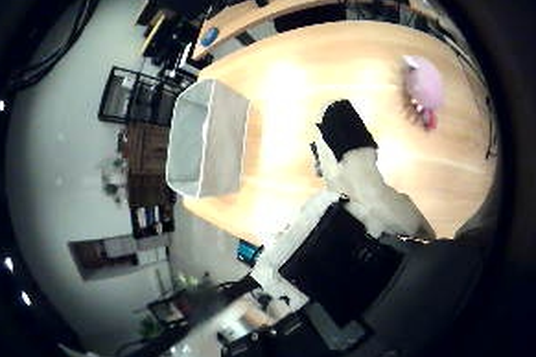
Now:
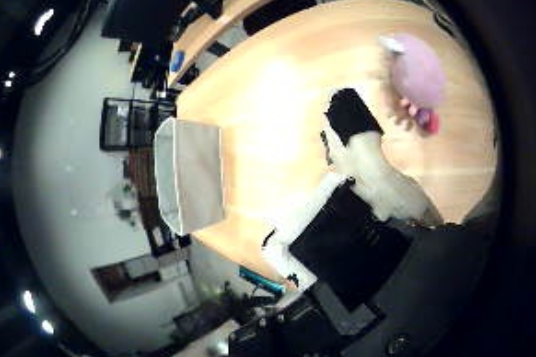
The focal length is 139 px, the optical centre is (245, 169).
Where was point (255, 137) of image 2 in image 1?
[287, 113]
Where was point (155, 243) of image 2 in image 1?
[138, 224]
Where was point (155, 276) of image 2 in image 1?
[132, 259]
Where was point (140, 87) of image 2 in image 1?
[150, 63]
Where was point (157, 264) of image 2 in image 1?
[136, 246]
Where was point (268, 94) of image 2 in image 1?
[304, 79]
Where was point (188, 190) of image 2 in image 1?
[214, 151]
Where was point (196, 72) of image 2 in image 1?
[209, 58]
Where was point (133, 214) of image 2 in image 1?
[120, 190]
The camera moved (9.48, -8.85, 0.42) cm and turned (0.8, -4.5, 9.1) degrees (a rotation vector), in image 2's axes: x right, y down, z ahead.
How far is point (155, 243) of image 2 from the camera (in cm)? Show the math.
Match in image 1: (138, 224)
Lens distortion: too large to triangulate
Depth by eye ~ 208.1 cm
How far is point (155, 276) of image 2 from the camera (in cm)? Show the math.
Match in image 1: (132, 259)
Lens distortion: too large to triangulate
Depth by eye ~ 222.0 cm
